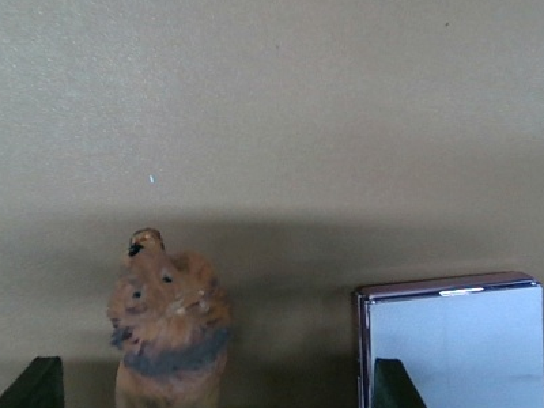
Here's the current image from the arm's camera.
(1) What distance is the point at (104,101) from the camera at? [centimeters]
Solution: Looks like 19.1 cm.
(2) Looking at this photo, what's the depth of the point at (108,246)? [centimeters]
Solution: Estimated at 19.6 cm.
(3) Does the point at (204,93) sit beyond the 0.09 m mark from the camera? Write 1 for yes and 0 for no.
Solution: 1
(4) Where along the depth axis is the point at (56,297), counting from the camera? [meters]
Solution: The depth is 0.194 m.
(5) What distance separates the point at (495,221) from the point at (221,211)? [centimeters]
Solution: roughly 11.6 cm
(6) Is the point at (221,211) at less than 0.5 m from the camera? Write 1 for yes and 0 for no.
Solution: 1
